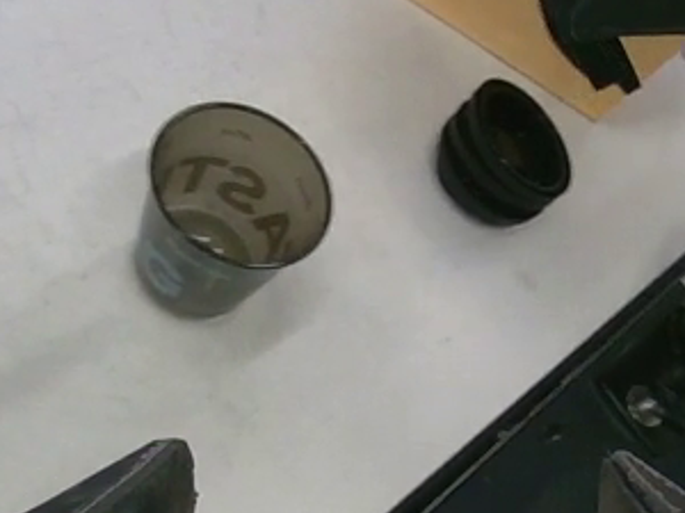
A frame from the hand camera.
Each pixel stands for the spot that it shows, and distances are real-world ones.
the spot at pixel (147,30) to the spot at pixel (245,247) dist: 0.15 m.
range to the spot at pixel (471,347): 0.56 m.
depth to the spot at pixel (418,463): 0.51 m.
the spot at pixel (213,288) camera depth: 0.44 m.
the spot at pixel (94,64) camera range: 0.54 m.
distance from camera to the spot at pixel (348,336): 0.53 m.
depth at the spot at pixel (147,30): 0.56 m.
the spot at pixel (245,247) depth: 0.50 m.
